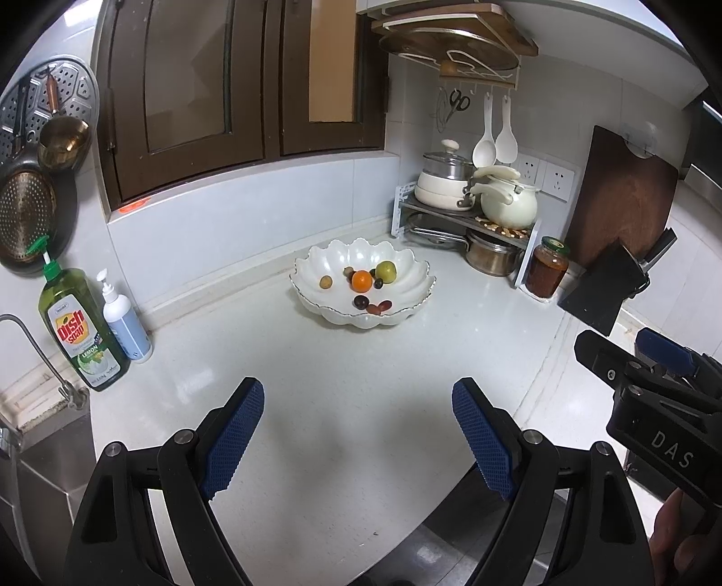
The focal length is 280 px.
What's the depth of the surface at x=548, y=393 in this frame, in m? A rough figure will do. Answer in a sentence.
Looking through the camera, the surface at x=548, y=393 is about 0.38 m away.
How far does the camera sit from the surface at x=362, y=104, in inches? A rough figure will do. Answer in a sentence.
In camera coordinates, the surface at x=362, y=104 has a depth of 25 in.
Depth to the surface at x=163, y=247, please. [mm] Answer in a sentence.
The surface at x=163, y=247 appears at a camera distance of 431 mm.
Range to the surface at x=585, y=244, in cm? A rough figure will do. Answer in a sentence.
The camera is separated from the surface at x=585, y=244 by 54 cm.
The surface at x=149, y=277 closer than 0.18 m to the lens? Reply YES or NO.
NO
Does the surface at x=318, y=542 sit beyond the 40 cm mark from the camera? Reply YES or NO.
NO
